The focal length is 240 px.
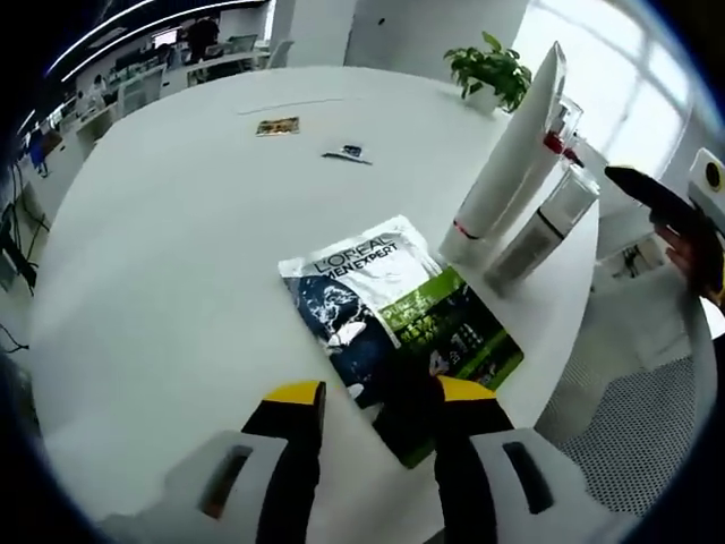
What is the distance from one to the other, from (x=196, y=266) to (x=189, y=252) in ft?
0.062

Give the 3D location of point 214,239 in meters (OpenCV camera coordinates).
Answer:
(-0.126, -0.027, 0.168)

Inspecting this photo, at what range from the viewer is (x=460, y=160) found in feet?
1.088

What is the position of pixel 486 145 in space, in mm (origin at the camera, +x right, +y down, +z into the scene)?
(259, -275, 425)

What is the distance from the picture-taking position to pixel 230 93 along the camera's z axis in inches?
16.33

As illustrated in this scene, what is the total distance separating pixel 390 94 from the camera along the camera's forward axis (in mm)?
525

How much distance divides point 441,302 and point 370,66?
350.3cm

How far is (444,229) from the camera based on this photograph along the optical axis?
0.222 m

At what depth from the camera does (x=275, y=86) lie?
457 mm

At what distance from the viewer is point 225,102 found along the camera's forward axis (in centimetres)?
36.8

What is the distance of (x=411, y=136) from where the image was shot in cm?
34.7

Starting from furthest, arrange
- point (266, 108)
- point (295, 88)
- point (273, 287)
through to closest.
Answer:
1. point (295, 88)
2. point (266, 108)
3. point (273, 287)

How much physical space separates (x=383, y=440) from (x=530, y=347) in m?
0.144

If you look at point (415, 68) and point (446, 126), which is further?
point (415, 68)

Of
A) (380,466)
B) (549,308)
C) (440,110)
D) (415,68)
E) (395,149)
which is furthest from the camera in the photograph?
(415,68)

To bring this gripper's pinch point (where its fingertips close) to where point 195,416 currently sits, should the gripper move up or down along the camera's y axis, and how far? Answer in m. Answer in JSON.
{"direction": "down", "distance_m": 0.037}

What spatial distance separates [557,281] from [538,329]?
3.56 inches

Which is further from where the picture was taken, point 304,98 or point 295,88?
point 295,88

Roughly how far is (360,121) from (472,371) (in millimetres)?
389

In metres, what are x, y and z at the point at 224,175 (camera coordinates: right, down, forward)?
(-0.158, -0.107, 0.216)

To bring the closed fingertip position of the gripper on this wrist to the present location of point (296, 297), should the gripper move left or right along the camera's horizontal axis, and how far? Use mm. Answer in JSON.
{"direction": "left", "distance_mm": 44}

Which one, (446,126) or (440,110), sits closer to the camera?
(446,126)

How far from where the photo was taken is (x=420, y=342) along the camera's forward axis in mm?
147

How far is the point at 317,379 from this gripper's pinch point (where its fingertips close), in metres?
0.030

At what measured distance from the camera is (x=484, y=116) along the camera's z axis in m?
0.660

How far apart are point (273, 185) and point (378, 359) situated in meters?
0.189

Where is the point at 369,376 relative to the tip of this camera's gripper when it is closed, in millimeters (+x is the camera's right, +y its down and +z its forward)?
(4, 11, 8)
